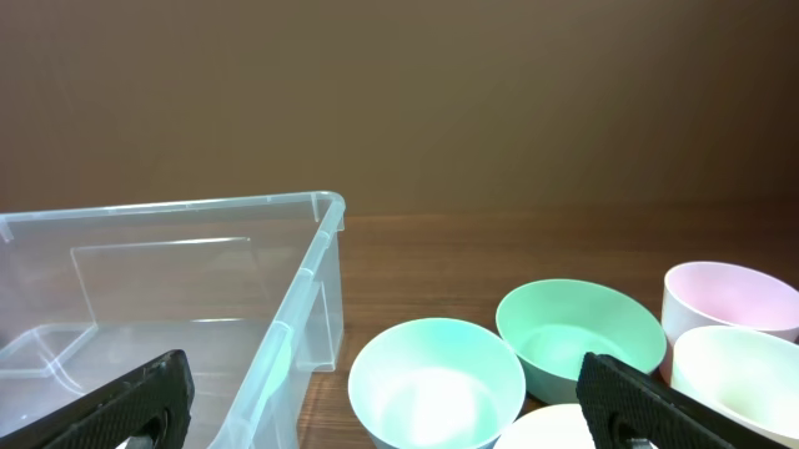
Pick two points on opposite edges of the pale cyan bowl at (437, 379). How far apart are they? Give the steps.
Actual size ≈ 11.8 cm
Edge pixels: (348, 383), (524, 383)
Apparent size = 524 - 348 = 176 px
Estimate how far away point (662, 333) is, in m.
0.282
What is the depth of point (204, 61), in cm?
56.0
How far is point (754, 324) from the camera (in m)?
0.279
